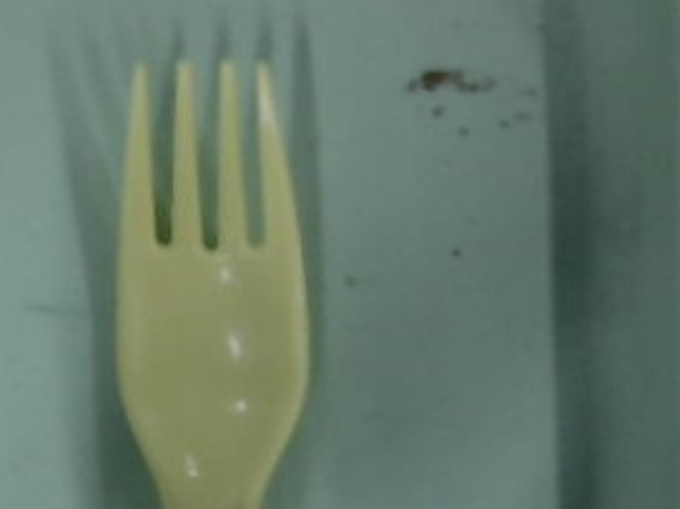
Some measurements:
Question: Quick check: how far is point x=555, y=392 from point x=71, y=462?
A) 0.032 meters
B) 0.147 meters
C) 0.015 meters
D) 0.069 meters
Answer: D

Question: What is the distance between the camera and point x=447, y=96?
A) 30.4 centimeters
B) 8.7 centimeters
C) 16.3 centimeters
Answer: C

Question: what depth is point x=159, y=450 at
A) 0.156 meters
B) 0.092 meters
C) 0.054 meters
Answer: A

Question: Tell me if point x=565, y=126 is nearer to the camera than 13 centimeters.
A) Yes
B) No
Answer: B

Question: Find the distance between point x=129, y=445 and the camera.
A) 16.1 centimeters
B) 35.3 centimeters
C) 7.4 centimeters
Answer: A

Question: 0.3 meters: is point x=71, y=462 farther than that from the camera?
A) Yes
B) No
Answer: B

